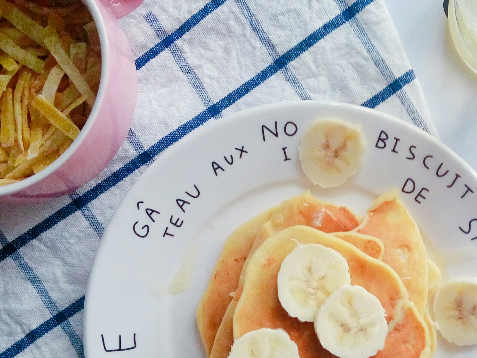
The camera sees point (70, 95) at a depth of 39.7 centimeters.
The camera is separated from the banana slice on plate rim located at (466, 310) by 40.7 centimeters.
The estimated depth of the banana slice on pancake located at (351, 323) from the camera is 38.6 centimeters.
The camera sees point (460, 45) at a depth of 44.3 centimeters.
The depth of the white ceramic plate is 41.6 centimeters.
